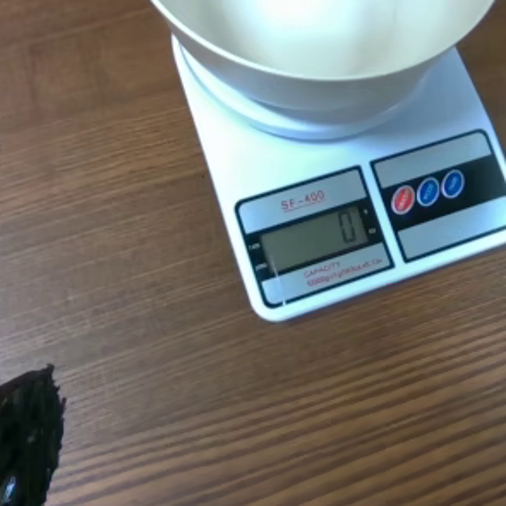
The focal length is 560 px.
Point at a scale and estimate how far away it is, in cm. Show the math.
Position in the image: (362, 201)
Edge pixels: (215, 186), (479, 98)
Apparent size = sqrt((479 - 215)^2 + (186 - 98)^2) = 278 px
True size ≈ 15.0 cm
Distance = focal length * true size / apparent size = 560 * 15.0 / 278 = 30.2 cm
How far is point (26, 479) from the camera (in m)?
0.09
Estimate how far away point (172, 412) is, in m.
0.27
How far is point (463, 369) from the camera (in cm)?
28.7
